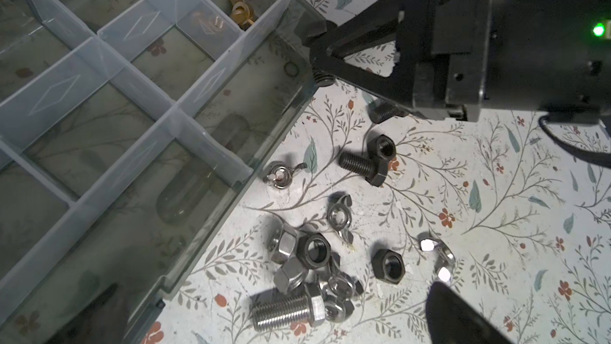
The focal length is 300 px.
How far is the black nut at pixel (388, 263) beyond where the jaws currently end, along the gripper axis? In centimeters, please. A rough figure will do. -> 12
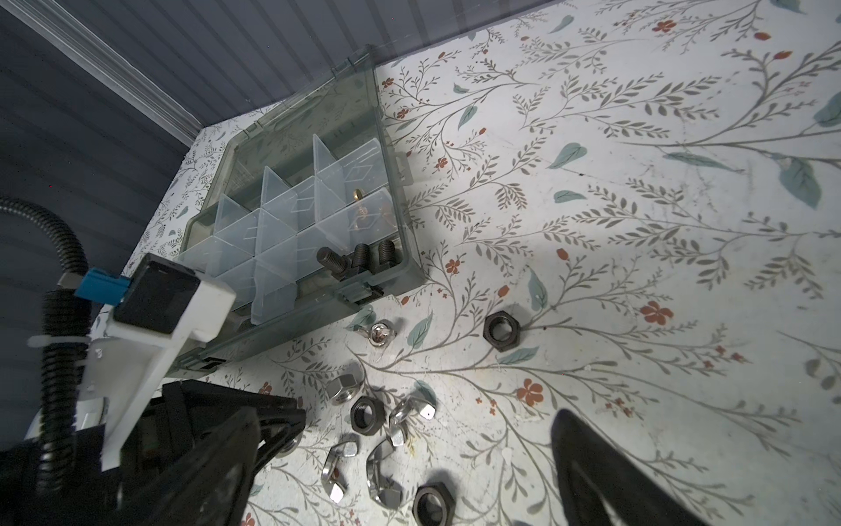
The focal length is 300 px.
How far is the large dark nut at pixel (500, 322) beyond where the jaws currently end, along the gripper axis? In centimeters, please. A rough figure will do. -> 11
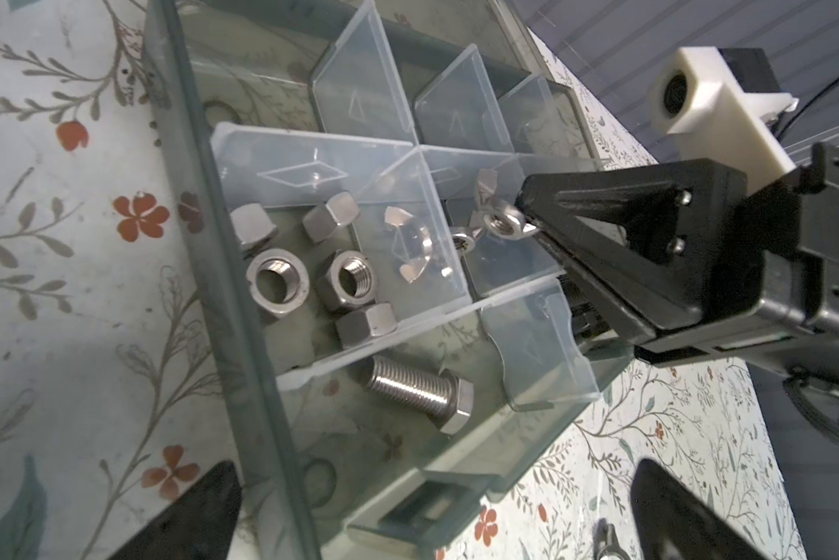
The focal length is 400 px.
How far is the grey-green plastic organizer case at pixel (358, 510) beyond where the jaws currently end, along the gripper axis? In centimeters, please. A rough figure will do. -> 3
